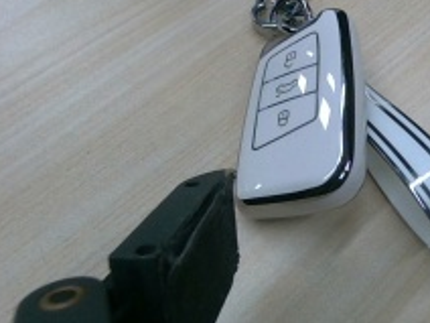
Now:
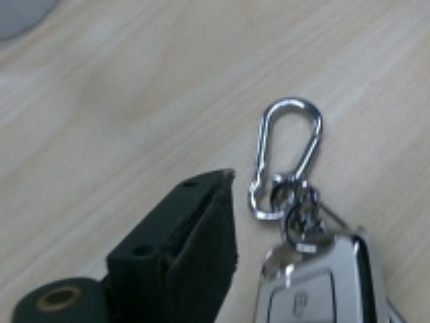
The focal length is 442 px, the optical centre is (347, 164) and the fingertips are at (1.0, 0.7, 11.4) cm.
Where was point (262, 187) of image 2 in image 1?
[264, 7]
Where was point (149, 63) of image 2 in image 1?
out of view
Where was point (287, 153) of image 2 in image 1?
out of view
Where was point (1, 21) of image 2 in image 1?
out of view
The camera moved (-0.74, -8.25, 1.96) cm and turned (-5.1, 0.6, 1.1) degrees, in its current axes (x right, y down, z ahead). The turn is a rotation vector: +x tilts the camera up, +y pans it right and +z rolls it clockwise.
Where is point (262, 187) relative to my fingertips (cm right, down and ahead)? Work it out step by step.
In image 1: (264, 7)
Lens distortion: small
Without the rotation = (264, 7) rotated by (5.1, -0.6, -1.1) degrees = (253, -38)
Disparity in y = -38 - 187 = -225 px
Pixels from centre = -38 - 164 = -202 px
Depth = (focal length * move down - pixels from centre * move ahead) / disparity = (442 * (-8.25) - (-202) * 1.96) / (-225) = (-3646.5 - (-395.92)) / (-225) = -3250.58 / (-225) = 14.4 cm
Right of the camera = (x - centre x) * depth / focal length = (262 - 347) * 14.4 / 442 = -2.8 cm
Down from the camera = (y - centre y) * depth / focal length = (187 - 164) * 14.4 / 442 = 0.7 cm
From the fingertips = (right, down, depth) - fingertips = (-2.8, 0.7, 14.4) - (1.0, 0.7, 11.4) = (-3.8, 0.0, 3.0) cm
Between the fingers? no
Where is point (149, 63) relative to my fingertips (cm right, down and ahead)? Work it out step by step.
In image 1: out of view, so can't triangulate
Estimated depth ~ 16.3 cm
Right of the camera = (x - centre x) * depth / focal length = (149 - 347) * 16.3 / 442 = -7.3 cm
Down from the camera = (y - centre y) * depth / focal length = (63 - 164) * 16.3 / 442 = -3.7 cm
From the fingertips = (right, down, depth) - fingertips = (-7.3, -3.7, 16.3) - (1.0, 0.7, 11.4) = (-8.3, -4.4, 4.9) cm
Between the fingers? no
